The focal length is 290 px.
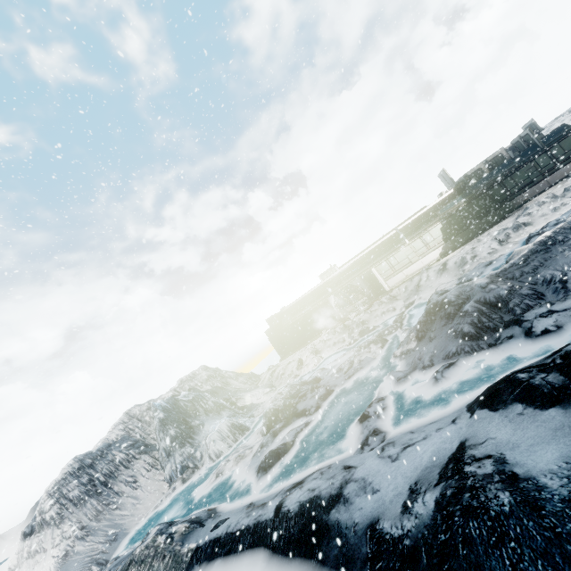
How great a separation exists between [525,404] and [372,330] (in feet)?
53.9

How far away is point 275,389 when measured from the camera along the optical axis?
977 inches

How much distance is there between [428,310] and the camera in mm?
13398

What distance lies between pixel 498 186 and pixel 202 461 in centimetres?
3072

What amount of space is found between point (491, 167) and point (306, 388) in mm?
25055

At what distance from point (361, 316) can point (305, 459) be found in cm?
1698

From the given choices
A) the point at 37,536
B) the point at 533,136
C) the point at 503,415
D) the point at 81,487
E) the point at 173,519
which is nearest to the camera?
the point at 503,415

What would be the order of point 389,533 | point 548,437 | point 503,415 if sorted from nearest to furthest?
1. point 548,437
2. point 389,533
3. point 503,415

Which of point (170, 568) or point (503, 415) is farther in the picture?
point (170, 568)

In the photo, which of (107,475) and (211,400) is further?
(211,400)

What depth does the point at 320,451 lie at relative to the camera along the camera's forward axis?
36.4 feet

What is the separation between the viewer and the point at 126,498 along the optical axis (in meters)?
18.2

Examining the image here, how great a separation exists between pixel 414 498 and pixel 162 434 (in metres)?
21.1

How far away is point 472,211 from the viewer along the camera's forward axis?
24547 mm

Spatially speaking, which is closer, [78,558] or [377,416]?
[377,416]

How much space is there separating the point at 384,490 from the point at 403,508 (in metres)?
0.90

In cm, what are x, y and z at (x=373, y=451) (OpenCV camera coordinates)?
(255, 483, 828)

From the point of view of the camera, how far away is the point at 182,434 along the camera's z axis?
69.6 ft

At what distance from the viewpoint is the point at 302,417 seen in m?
14.9

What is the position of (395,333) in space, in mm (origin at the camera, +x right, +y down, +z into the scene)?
(7007, 3035, 18156)

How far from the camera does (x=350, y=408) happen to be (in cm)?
1316

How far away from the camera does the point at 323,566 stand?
613 centimetres

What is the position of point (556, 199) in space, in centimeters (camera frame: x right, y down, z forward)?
(1887, -600, 1989)
